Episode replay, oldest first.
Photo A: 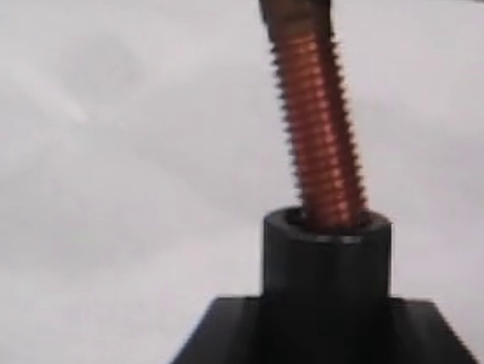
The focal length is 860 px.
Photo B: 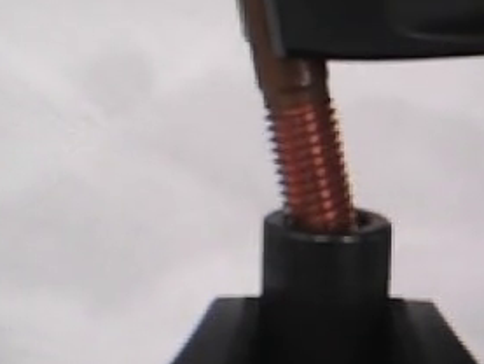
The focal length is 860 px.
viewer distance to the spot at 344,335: 0.108 meters
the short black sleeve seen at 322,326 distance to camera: 0.108 meters
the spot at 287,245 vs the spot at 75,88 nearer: The spot at 287,245
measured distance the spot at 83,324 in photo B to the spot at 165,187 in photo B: 0.094 meters
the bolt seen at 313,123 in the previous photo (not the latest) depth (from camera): 0.111 meters
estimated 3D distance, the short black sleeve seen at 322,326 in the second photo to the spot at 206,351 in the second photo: 0.016 meters
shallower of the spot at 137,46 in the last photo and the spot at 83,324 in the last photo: The spot at 83,324 in the last photo
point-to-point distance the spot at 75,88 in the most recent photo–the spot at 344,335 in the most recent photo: 0.434 meters
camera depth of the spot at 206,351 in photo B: 0.099 meters
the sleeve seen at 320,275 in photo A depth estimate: 0.110 meters
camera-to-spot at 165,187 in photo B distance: 0.487 meters
